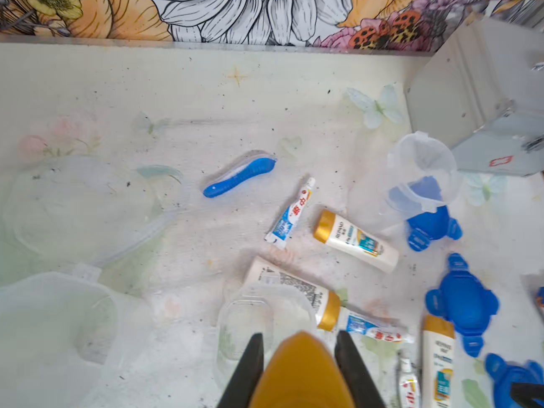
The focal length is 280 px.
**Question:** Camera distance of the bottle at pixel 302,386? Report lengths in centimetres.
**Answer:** 7

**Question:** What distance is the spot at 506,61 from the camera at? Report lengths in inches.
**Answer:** 13

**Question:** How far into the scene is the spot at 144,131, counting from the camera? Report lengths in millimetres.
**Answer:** 388

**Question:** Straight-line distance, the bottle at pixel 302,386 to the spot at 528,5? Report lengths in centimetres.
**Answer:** 78

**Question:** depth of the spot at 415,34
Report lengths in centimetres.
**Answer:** 52

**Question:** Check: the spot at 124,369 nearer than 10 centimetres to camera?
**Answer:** No

